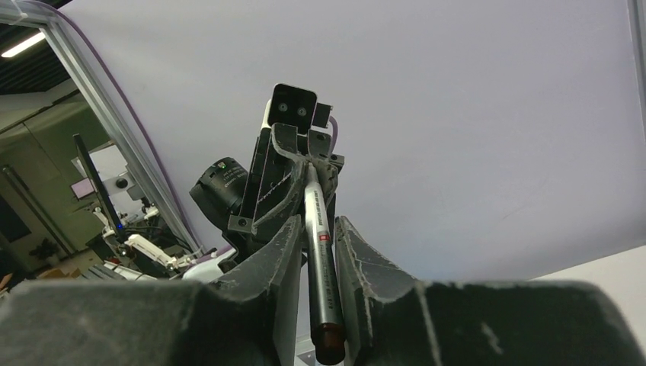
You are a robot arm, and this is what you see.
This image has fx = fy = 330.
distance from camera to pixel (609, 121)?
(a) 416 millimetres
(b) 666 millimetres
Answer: (b) 666 millimetres
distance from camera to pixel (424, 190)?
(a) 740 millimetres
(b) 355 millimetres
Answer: (a) 740 millimetres
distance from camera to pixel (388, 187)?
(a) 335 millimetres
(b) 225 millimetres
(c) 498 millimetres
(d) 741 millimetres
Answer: (d) 741 millimetres
